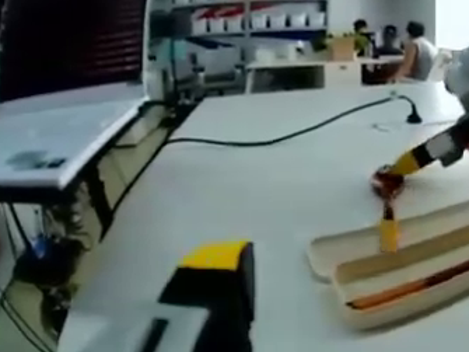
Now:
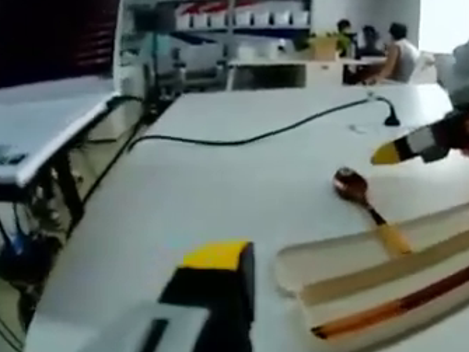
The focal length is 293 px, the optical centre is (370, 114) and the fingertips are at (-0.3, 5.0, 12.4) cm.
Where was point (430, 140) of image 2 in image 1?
[449, 144]
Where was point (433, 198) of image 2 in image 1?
[454, 191]
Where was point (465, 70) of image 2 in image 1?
out of view
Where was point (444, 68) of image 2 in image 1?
[451, 71]
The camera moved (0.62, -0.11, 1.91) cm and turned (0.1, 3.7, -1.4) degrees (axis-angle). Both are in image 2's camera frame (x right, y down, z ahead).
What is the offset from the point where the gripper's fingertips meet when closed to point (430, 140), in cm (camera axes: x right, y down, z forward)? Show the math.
In image 1: (449, 144)
Lens distortion: small
Corrected for the turn = (449, 144) rotated by (-0.1, -3.7, 1.4) degrees = (428, 146)
Parallax in y = 146 - 140 = 6 px, too small to triangulate
Depth ≈ 31.0 cm
Right of the camera = (x - centre x) · depth / focal length = (430 - 370) · 31.0 / 293 = 6.3 cm
Down from the camera = (y - centre y) · depth / focal length = (140 - 114) · 31.0 / 293 = 2.8 cm
From the fingertips = (right, down, depth) - fingertips = (6.3, 2.8, 31.0) - (-0.3, 5.0, 12.4) = (6.6, -2.2, 18.6) cm
Between the fingers? no
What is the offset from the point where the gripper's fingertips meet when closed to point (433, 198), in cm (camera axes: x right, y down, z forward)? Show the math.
In image 1: (454, 191)
Lens distortion: small
Corrected for the turn = (454, 191) rotated by (-0.1, -3.7, 1.4) degrees = (432, 192)
Parallax in y = 192 - 198 = -6 px, too small to triangulate
Depth ≈ 32.8 cm
Right of the camera ≈ 7.3 cm
Down from the camera ≈ 9.8 cm
From the fingertips = (right, down, depth) - fingertips = (7.3, 9.8, 32.8) - (-0.3, 5.0, 12.4) = (7.6, 4.8, 20.4) cm
Between the fingers? no
